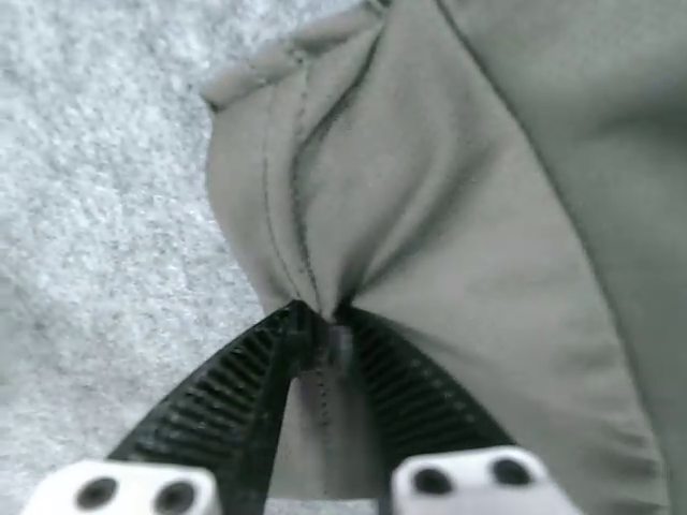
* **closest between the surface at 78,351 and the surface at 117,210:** the surface at 117,210
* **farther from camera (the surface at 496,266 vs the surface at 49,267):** the surface at 49,267
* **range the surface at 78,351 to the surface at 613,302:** 14.5 centimeters
